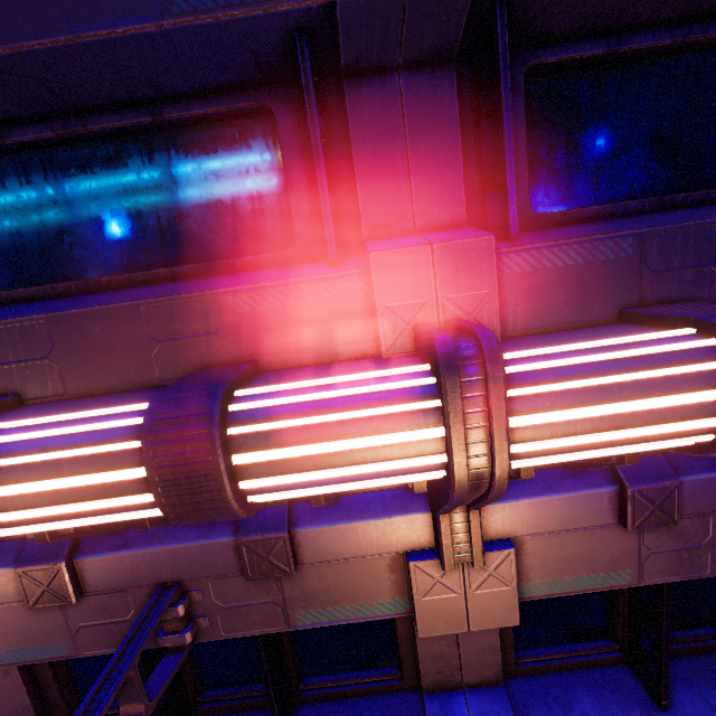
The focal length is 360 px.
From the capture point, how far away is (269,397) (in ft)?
6.71

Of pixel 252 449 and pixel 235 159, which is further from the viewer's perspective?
pixel 235 159

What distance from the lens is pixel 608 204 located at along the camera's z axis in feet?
10.0

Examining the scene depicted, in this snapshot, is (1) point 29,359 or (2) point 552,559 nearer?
(1) point 29,359

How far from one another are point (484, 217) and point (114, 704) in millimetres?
6568

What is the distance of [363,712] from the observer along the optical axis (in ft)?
12.7

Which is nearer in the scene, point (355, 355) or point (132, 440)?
point (132, 440)

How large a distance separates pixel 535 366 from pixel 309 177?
232 centimetres

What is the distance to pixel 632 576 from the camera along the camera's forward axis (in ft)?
10.2

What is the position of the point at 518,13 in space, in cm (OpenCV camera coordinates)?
(115, -246, 256)

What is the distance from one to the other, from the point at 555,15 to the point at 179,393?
3.68m

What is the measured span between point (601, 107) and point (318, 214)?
8.52 ft

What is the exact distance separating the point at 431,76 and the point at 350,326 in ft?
6.63

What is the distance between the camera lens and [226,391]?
6.72ft

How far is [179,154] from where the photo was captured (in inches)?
122

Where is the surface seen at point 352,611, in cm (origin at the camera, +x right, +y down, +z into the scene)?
(-4, 223, 315)

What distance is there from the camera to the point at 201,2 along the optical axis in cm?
229

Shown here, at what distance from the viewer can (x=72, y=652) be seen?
3.20m

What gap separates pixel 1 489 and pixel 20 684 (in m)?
3.60

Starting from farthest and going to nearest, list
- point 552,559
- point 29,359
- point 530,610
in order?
point 530,610 > point 552,559 > point 29,359

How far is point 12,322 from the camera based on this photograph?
2.65m

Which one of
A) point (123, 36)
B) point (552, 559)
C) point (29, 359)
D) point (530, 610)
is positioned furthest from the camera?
point (530, 610)

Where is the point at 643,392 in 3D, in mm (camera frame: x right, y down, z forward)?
(1537, 183, 1925)
